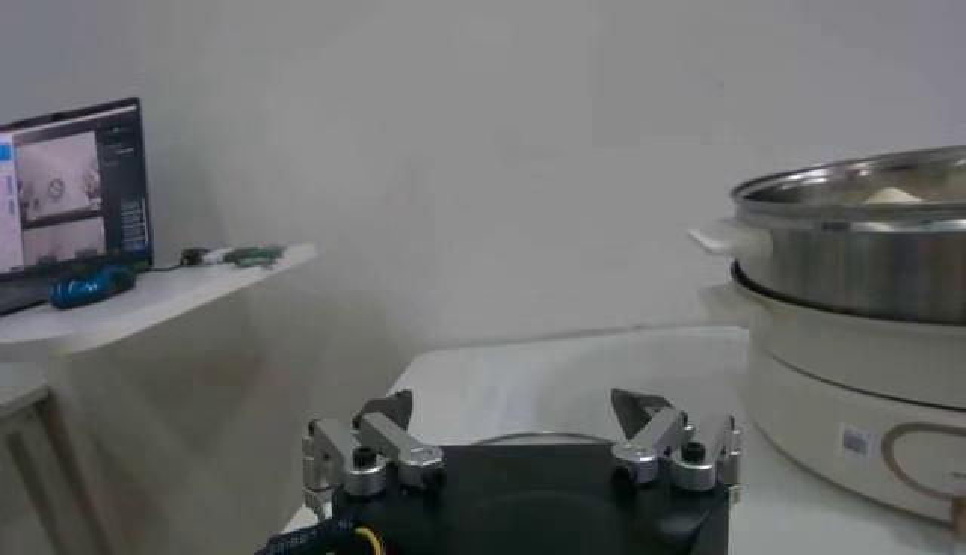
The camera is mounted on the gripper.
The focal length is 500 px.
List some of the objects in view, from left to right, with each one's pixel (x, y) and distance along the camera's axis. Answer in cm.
1. laptop: [73, 183]; 73.0 cm
2. blue computer mouse: [77, 290]; 49.3 cm
3. white electric cooker: [874, 407]; 32.7 cm
4. stainless steel steamer pot: [883, 236]; 29.3 cm

